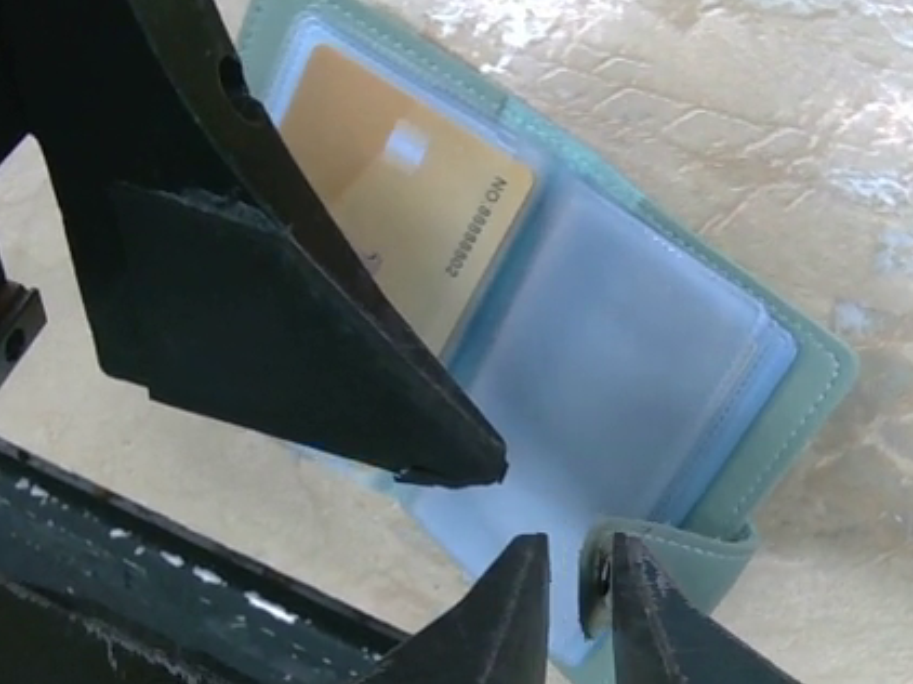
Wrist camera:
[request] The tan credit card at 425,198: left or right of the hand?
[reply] left
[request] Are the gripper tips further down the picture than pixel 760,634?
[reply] No
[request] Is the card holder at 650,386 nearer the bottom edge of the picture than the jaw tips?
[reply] No
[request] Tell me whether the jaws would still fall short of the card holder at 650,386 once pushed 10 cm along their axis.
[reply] No
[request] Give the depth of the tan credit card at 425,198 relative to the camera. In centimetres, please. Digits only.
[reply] 18.5
